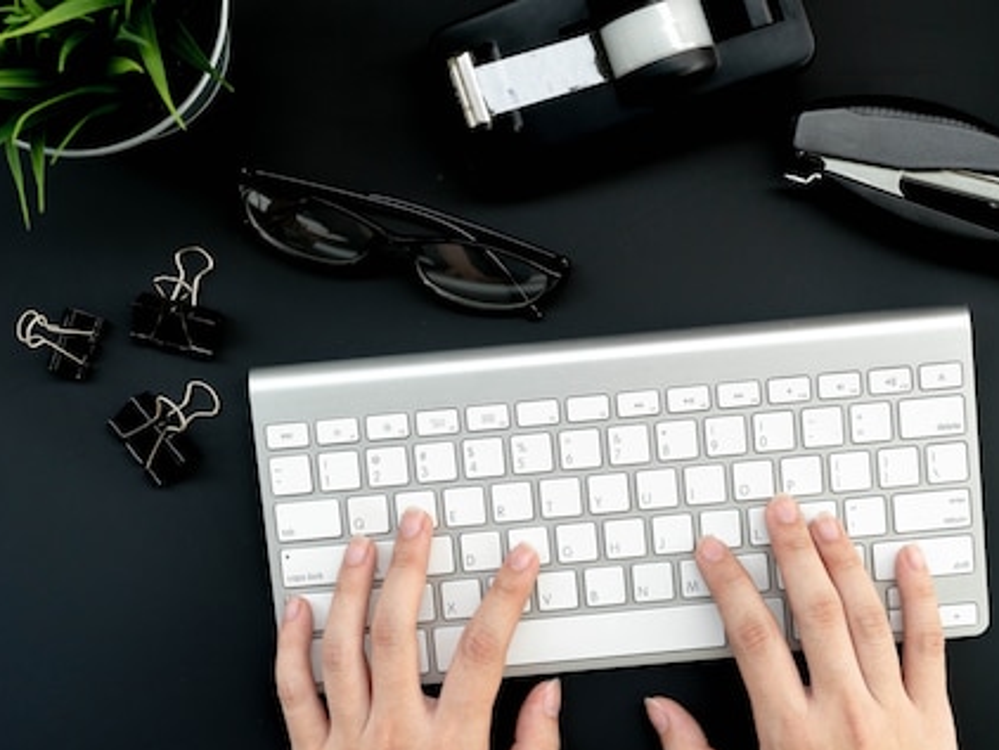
Prompt: Is the gap between the camera and the white keyboard key at [602, 635] smaller than 20 in? True or false?
Response: False.

Prompt: Please report the distance between the lens and the silver keyboard. Measure in inches. Use a full sentence.
Response: The depth of the silver keyboard is 26.5 in.

Prompt: In this picture, how far from the camera is the sunglass lens at [481, 275]? Measure in inches. Use a full sentence.
Response: The camera sees the sunglass lens at [481, 275] at a depth of 27.2 in.

Prompt: How far is the black sunglasses from me, looking through this camera? Measure in inches. Use a full sentence.
Response: The black sunglasses are at a depth of 27.3 in.

Prompt: How far off is the black stapler from whoever took this picture? Measure in inches. Use a full sentence.
Response: The image puts the black stapler at a depth of 26.9 in.

